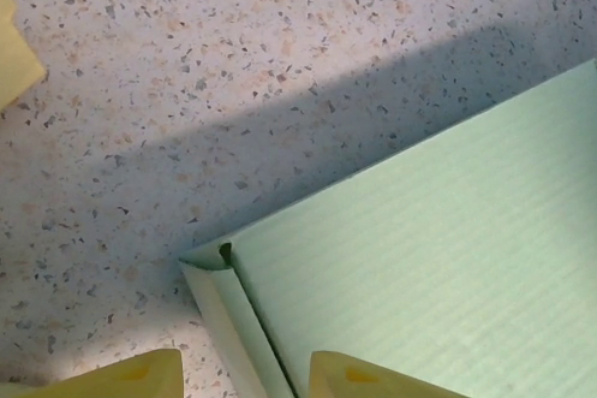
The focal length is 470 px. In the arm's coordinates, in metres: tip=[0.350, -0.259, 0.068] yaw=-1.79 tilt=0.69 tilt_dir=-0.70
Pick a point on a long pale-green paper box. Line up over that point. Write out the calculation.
Long pale-green paper box: pixel (460, 266)
Where the gripper would land: (184, 335)
Gap right in the picture ≈ 0.063 m
Gap up in the picture ≈ 0.021 m
Picture right, in the arm's axes = (cos(yaw), sin(yaw)) = (cos(-1.79), sin(-1.79)) = (-0.217, -0.976)
Picture up, in the arm's axes = (-sin(yaw), cos(yaw)) = (0.976, -0.217)
Move = gap right · picture right + gap up · picture up = 0.063 · (-0.217, -0.976) + 0.021 · (0.976, -0.217) = (0.007, -0.066) m
Goal = tip + move = (0.350, -0.259) + (0.007, -0.066) = (0.357, -0.325) m
Distance to move = √(0.007² + (-0.066)²) = 0.066 m
Lined up to begin with (within 0.02 m)? 0.066 ≥ 0.02, so no
